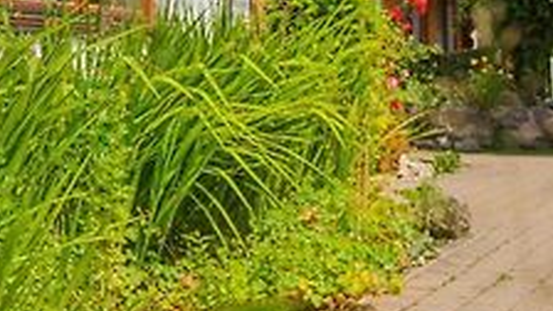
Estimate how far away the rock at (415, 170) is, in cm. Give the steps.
Endpoints: (414, 150), (414, 190)
Actual span ~ 28.8 cm
Apparent span = 190 - 150 = 40 px
Focal length ~ 1440 px
Distance from the camera = focal length * actual span / apparent span = 1440 * 28.8 / 40 = 1036.8 cm
